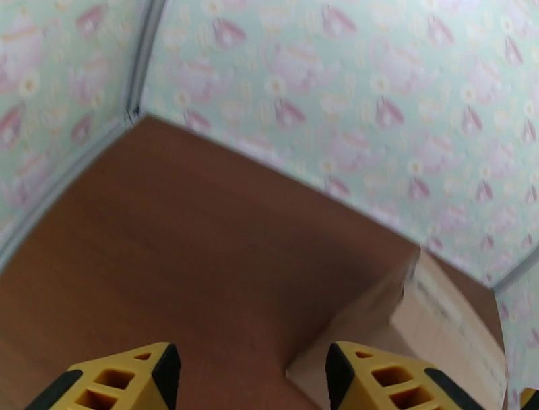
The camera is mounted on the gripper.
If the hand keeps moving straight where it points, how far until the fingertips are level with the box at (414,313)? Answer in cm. 7.3 cm
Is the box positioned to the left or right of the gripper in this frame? right
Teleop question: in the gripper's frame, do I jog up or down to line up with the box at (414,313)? down
